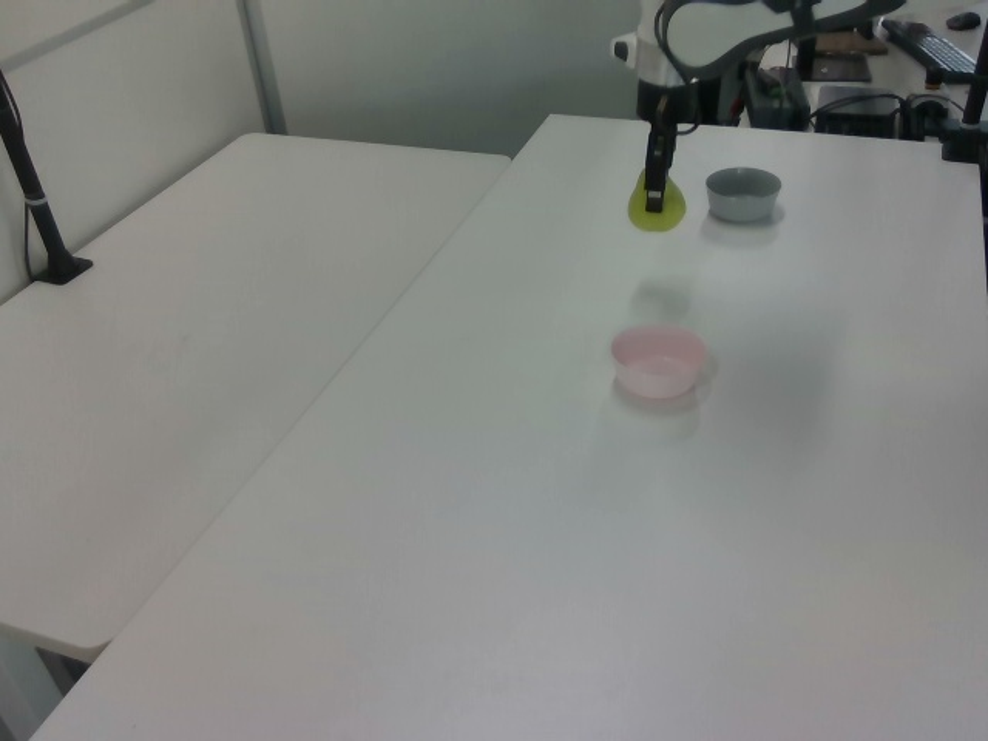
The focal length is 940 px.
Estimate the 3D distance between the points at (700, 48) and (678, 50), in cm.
2.6
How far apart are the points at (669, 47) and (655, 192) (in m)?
0.25
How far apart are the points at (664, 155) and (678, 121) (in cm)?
4.7
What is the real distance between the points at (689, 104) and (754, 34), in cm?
21.1
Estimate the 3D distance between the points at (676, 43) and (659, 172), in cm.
21.5
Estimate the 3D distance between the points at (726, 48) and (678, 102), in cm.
18.2
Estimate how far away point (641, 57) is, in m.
1.15
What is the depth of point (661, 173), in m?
1.20
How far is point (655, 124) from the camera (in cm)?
119.1
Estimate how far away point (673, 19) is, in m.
1.00
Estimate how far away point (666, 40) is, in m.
1.03
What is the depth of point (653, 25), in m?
1.12
